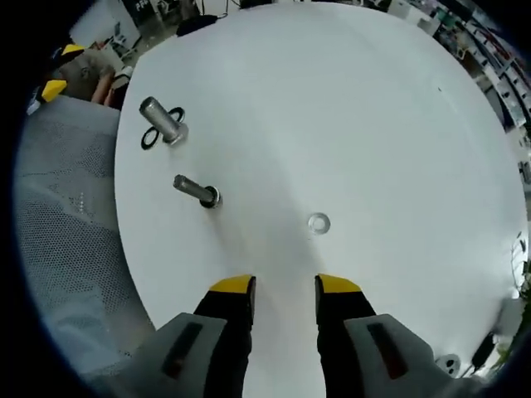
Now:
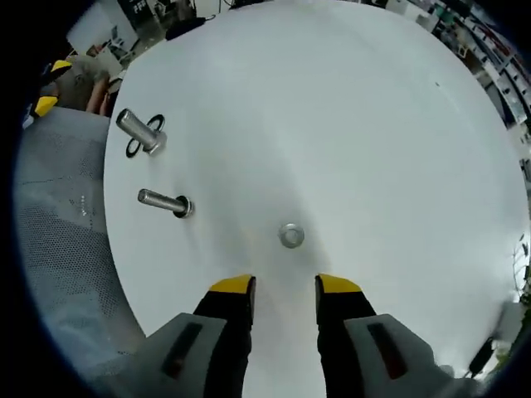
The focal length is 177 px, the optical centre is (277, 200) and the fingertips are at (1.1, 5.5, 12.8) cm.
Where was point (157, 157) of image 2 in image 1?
[178, 148]
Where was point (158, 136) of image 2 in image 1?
[180, 127]
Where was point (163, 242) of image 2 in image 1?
[185, 234]
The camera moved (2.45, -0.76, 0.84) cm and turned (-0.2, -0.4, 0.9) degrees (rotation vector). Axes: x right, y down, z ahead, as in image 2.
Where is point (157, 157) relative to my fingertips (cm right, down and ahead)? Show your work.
Same point in image 1: (178, 148)
Lens distortion: too large to triangulate
Depth by eye ≈ 16.1 cm
Right of the camera ≈ -13.5 cm
Down from the camera ≈ -4.9 cm
Offset = (right, down, depth) - fingertips = (-13.5, -4.9, 16.1) - (1.1, 5.5, 12.8) = (-14.6, -10.4, 3.3) cm
Would the fingertips close on that exact spot? no
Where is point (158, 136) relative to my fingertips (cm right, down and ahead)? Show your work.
Same point in image 1: (180, 127)
Lens distortion: too large to triangulate
Depth by eye ≈ 15.2 cm
Right of the camera ≈ -13.1 cm
Down from the camera ≈ -7.0 cm
Offset = (right, down, depth) - fingertips = (-13.1, -7.0, 15.2) - (1.1, 5.5, 12.8) = (-14.2, -12.5, 2.4) cm
Would the fingertips close on that exact spot? no
